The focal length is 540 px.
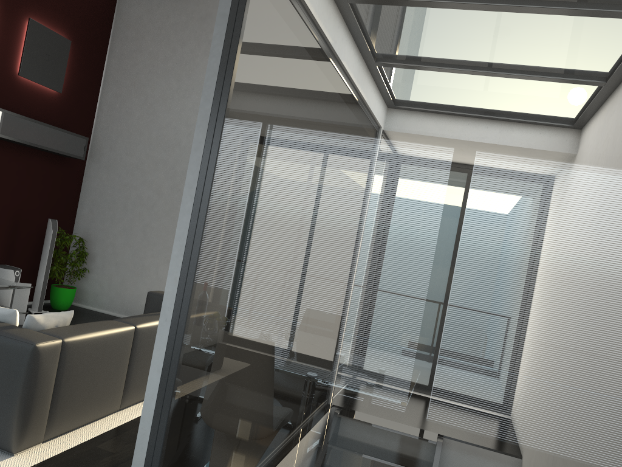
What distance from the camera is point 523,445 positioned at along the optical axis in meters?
1.65

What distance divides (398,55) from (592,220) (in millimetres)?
815

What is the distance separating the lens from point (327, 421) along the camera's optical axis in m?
1.82

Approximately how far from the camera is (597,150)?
1.64m

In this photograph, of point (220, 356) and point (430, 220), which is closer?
point (430, 220)

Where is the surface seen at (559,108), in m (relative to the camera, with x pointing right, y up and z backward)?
(0.77, 0.39, -1.67)

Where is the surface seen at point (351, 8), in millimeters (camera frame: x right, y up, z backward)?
(141, 784, -1877)

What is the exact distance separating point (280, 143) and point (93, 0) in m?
6.55

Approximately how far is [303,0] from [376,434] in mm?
1522

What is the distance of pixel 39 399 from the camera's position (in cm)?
315

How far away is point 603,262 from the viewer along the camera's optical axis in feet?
5.30

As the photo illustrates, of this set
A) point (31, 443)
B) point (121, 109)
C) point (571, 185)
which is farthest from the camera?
point (121, 109)

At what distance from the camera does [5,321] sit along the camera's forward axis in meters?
3.41

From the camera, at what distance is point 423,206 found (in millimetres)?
1772

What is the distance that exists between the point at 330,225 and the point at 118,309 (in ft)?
20.2

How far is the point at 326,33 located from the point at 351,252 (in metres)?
0.78

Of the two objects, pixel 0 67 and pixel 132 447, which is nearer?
pixel 132 447

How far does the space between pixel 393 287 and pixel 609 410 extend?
2.38ft

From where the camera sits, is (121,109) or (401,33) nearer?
(401,33)

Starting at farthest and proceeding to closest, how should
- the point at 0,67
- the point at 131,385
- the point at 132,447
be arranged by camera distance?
the point at 0,67 > the point at 131,385 > the point at 132,447

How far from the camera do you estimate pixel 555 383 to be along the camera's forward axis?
163cm

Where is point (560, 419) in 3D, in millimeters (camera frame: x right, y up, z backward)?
(751, -561, -1623)

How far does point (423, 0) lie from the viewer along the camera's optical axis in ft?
5.94
